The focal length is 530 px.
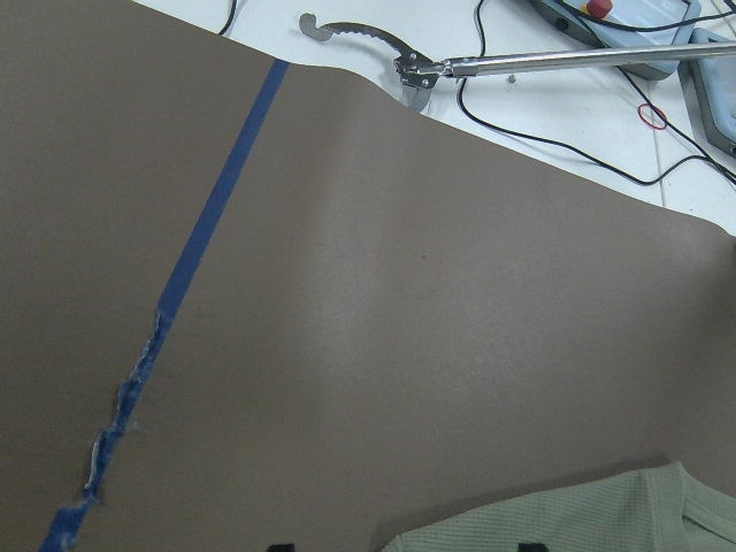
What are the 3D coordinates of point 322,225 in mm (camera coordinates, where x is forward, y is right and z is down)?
(304, -26, -30)

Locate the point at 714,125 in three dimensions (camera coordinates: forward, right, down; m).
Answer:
(0.654, 0.425, -0.188)

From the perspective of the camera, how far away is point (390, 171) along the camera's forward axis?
0.34 metres

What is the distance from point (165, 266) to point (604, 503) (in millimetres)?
252

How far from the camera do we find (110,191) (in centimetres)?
27.5

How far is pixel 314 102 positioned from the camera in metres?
0.35

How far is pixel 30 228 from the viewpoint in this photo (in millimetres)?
253

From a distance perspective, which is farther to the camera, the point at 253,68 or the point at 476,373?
the point at 253,68

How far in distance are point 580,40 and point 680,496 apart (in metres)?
0.58

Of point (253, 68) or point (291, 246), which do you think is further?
point (253, 68)

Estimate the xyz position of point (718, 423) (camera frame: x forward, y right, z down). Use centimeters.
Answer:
(31.9, 21.0, 8.7)

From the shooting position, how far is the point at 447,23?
0.62 meters

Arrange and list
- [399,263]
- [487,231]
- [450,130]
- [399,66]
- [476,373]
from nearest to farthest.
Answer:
[476,373] < [399,263] < [487,231] < [450,130] < [399,66]

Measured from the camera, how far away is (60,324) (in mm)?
236

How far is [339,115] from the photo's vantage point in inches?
13.76

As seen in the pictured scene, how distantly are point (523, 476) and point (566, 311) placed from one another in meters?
0.11

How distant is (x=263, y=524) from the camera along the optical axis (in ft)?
0.73

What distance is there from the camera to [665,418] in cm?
31.0

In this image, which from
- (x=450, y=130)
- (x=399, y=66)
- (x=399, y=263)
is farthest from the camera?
(x=399, y=66)

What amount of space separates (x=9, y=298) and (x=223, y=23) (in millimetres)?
374

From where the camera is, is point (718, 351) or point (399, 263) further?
point (718, 351)

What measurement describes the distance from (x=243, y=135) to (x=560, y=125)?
405 mm

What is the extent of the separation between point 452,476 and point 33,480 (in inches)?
6.99
